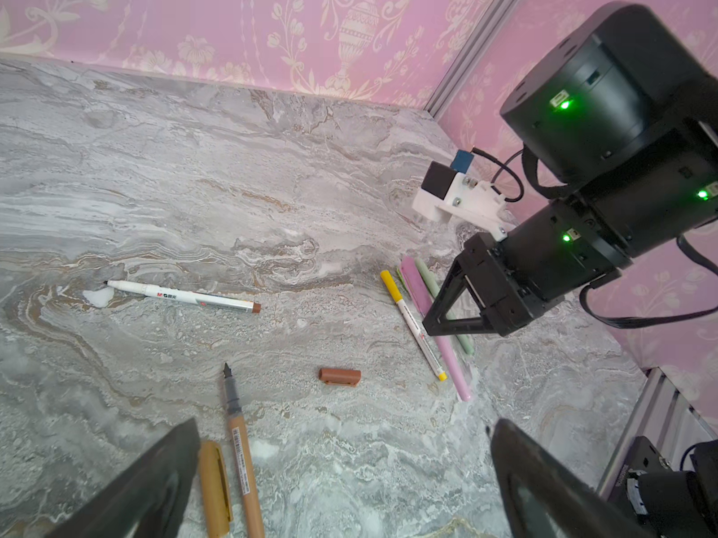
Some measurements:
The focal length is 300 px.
**Distance to the brown cap at <339, 377> exceeds distance to the spot at pixel <505, 468> by how much? (in centimetres) No need to be exact. Return JSON.**
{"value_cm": 21}

**How far back from the spot at pixel <624, 520> is the spot at pixel <389, 455> along the optical axis? (in centimetres) No need to be exact. Return JSON.**
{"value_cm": 23}

**I'd like the distance from the camera to the spot at pixel <593, 256>. (in centimetres) No need to be exact. Return JSON.**
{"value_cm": 20}

